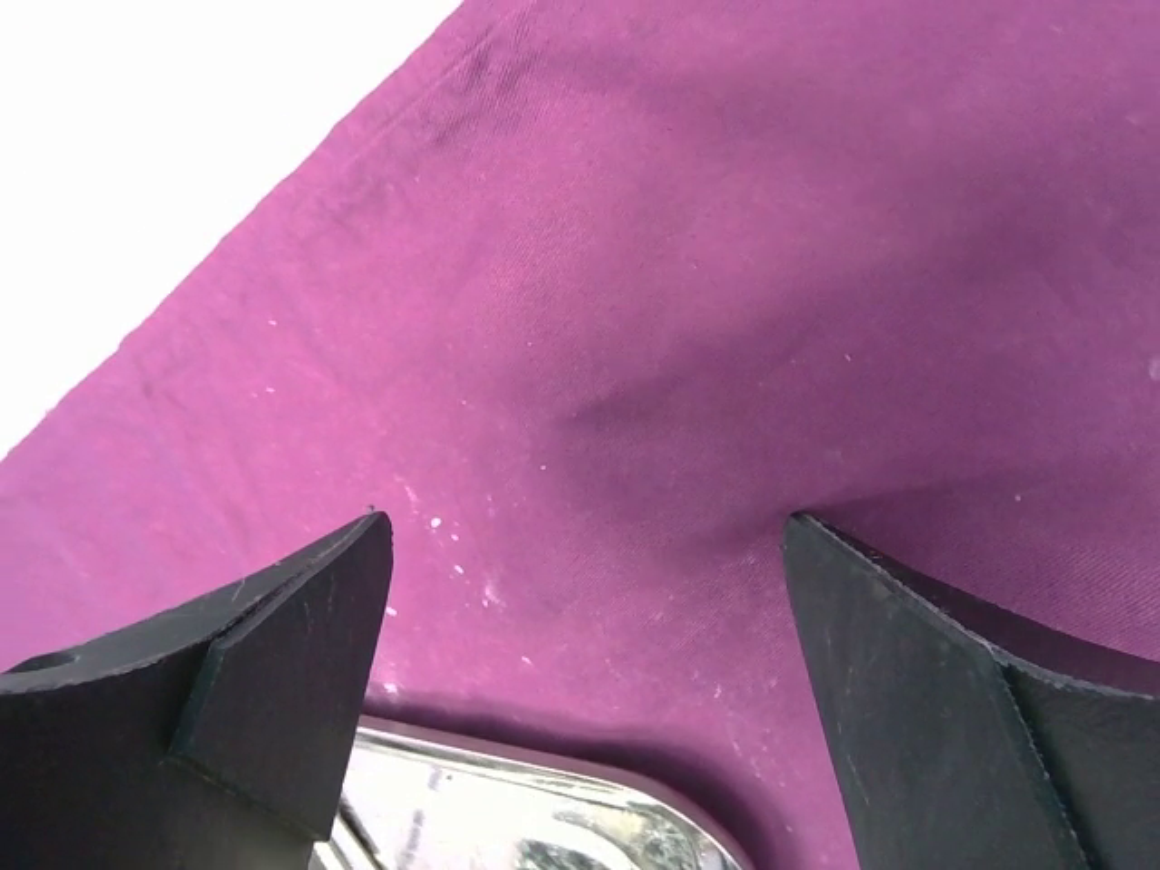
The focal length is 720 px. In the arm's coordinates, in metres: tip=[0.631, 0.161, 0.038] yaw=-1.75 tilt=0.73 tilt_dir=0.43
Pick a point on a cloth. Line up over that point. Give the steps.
Cloth: pixel (642, 280)
Where the gripper would land: (626, 501)
Gap right in the picture ≈ 0.004 m
Gap up in the picture ≈ 0.051 m
Picture right, in the arm's axes = (cos(yaw), sin(yaw)) = (cos(-1.75), sin(-1.75)) = (-0.178, -0.984)
Picture up, in the arm's axes = (-sin(yaw), cos(yaw)) = (0.984, -0.178)
Move = gap right × picture right + gap up × picture up = 0.004 × (-0.178, -0.984) + 0.051 × (0.984, -0.178) = (0.049, -0.013) m
Goal = tip + move = (0.631, 0.161) + (0.049, -0.013) = (0.680, 0.148) m
Distance to move = √(0.049² + (-0.013)²) = 0.051 m
Lined up before moving (within 0.02 m)? 0.051 ≥ 0.02, so no
